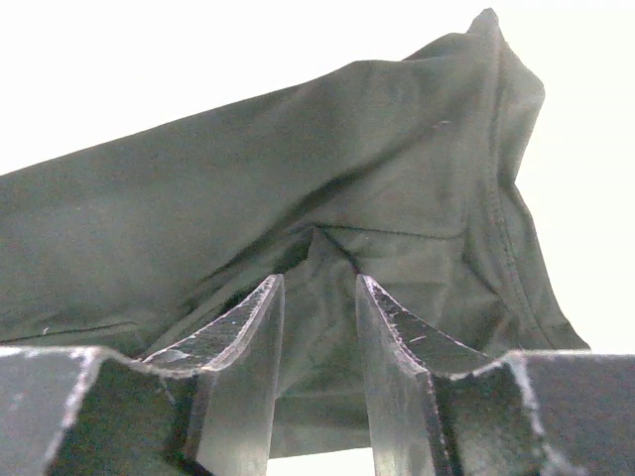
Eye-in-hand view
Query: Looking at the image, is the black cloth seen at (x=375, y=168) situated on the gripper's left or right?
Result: right
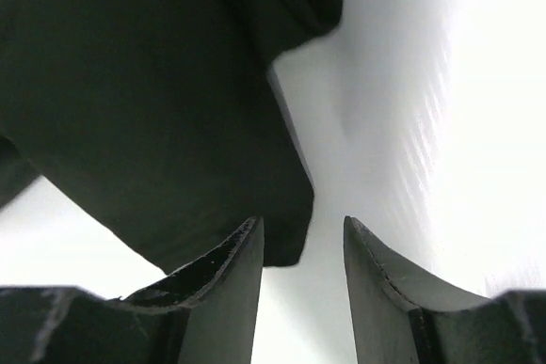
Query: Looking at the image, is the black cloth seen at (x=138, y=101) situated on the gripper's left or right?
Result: left
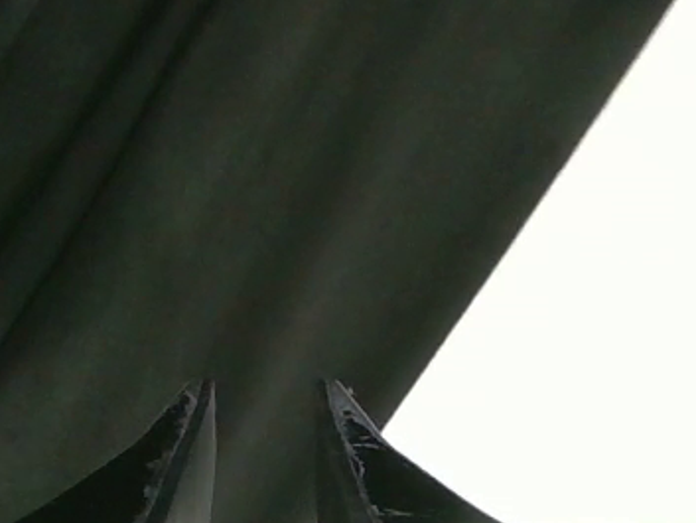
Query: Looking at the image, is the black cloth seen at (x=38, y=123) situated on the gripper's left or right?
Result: left
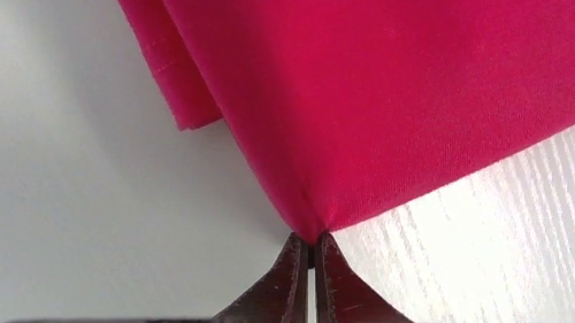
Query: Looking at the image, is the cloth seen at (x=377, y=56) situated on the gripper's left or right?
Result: right
